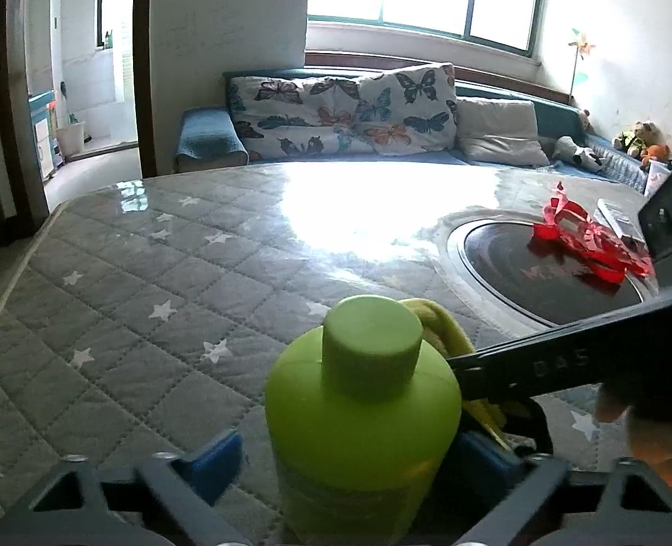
| deeper of the surface at 418,517 and the surface at 398,130 | surface at 398,130 |
| deeper of the surface at 249,101 and the surface at 216,147 | surface at 249,101 |
| deeper of the surface at 459,147 and the surface at 69,95 | surface at 69,95 |
| real distance the surface at 216,147 to the surface at 667,470 (m) | 1.32 |
